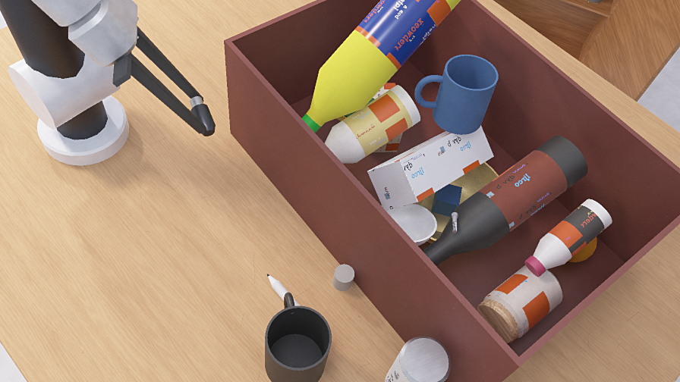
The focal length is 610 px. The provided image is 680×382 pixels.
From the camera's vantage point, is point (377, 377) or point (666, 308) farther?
point (666, 308)

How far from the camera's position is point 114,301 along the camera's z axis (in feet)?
2.92

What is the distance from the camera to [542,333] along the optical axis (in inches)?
36.67

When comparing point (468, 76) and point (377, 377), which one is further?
point (468, 76)

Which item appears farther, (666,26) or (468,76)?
(666,26)

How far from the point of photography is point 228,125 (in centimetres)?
108.8

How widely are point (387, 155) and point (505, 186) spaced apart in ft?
0.86

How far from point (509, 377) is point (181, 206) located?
57.2 cm

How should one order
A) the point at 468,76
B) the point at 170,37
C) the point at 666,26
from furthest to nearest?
the point at 666,26 → the point at 170,37 → the point at 468,76

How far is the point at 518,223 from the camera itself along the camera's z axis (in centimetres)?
88.7

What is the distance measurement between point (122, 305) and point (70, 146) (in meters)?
0.28

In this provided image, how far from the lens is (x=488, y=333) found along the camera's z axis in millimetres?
691

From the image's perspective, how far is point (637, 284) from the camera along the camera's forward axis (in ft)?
3.28

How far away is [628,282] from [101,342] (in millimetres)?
824

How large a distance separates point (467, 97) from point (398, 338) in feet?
1.21

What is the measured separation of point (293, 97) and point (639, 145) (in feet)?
1.89

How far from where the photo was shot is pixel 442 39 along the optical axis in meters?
1.11

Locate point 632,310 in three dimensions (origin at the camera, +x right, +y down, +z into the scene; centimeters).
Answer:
(46.8, 19.1, 97.3)

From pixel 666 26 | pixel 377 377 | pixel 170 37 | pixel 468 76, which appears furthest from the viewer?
pixel 666 26

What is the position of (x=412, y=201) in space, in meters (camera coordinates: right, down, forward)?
(0.102, 0.016, 0.860)

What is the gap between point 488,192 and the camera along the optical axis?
2.897 feet

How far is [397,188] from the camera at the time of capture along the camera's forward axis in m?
0.87

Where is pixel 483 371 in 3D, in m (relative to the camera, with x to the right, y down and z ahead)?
(0.176, 0.221, 0.745)
